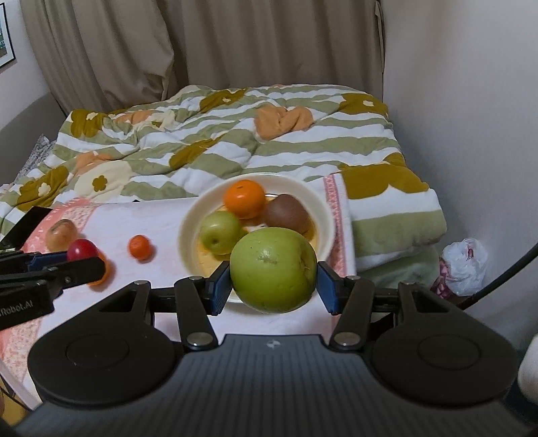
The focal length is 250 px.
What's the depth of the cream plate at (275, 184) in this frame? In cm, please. The cream plate at (275, 184) has a depth from the camera of 37.4 centimetres.
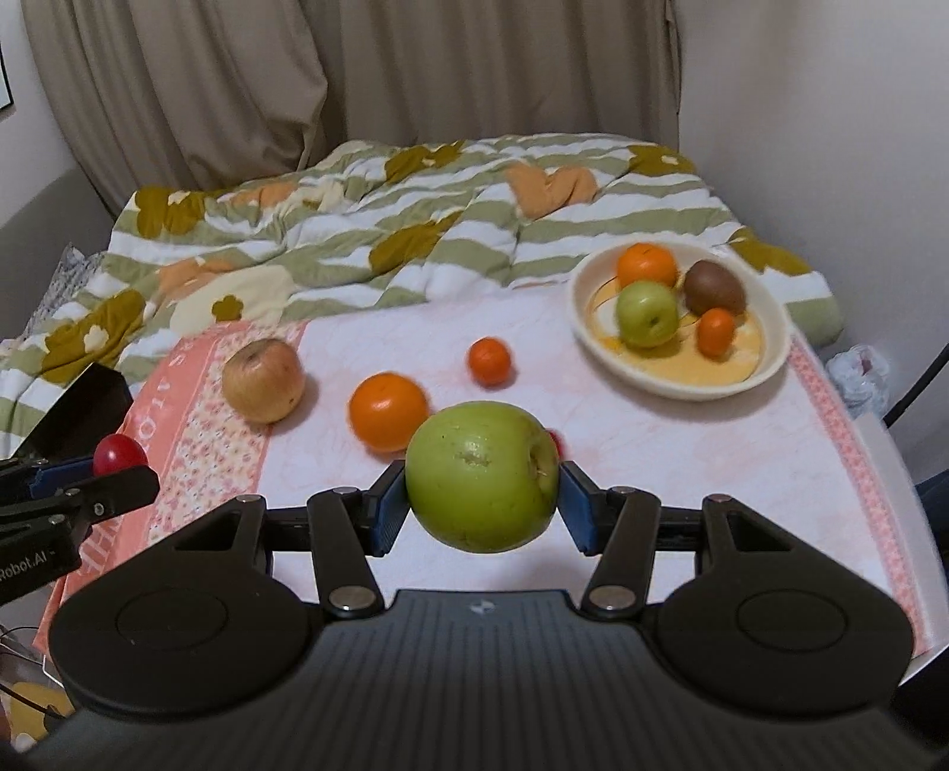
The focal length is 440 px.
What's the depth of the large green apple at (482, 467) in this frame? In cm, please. The large green apple at (482, 467) has a depth from the camera of 11.3 centimetres.
